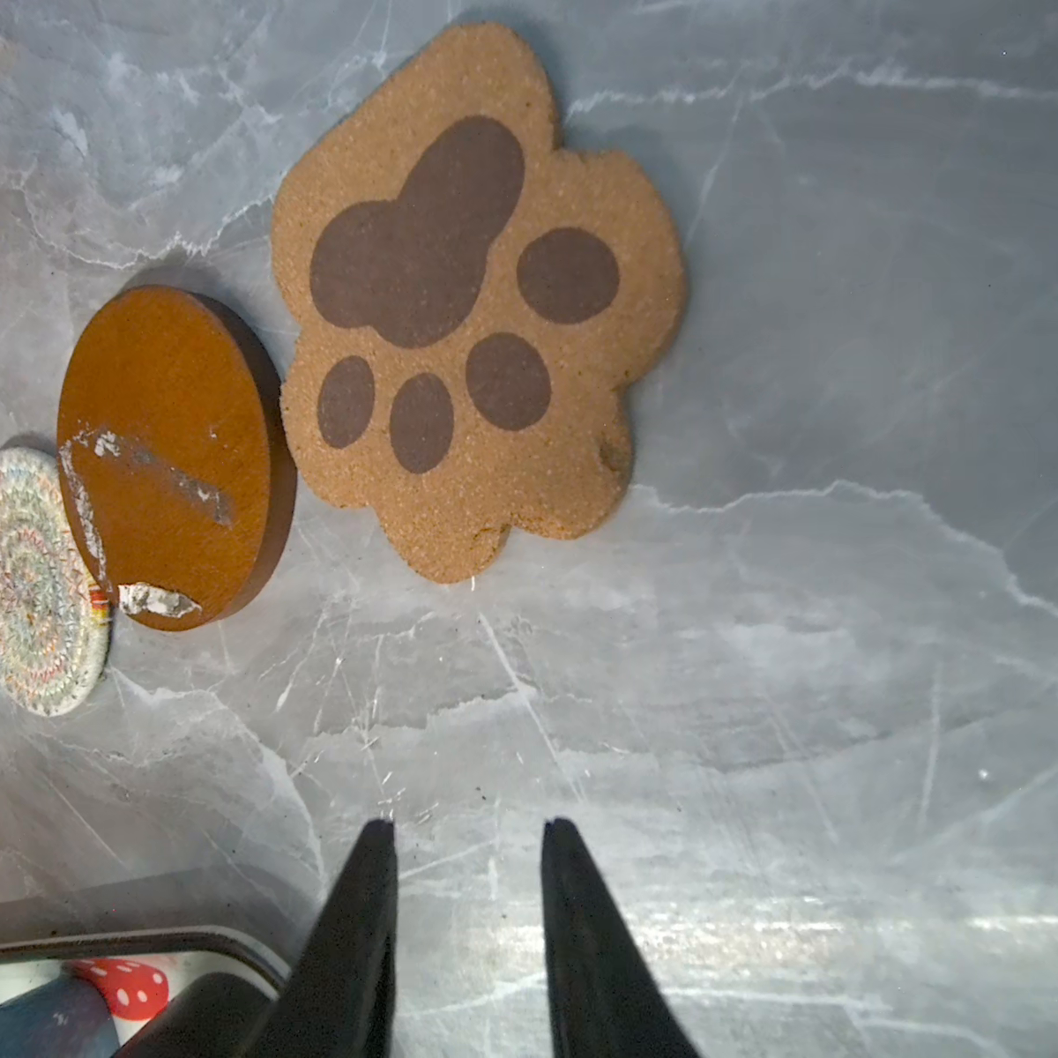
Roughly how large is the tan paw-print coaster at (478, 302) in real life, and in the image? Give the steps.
Real span ≈ 12.4 cm
Opposite edges: (311, 149), (624, 491)
Span in pixels = √((624 − 311)² + (491 − 149)²) = 464 px
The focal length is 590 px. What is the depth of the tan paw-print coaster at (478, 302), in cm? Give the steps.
Depth = focal length × real span / span in pixels = 590 × 12.4 / 464 = 15.8 cm
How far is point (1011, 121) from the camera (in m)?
0.106
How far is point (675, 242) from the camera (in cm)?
12.6
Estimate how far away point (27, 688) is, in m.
0.257
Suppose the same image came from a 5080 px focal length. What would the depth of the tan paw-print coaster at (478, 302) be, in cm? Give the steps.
Depth = focal length × real span / span in pixels = 5080 × 12.4 / 464 = 135.8 cm
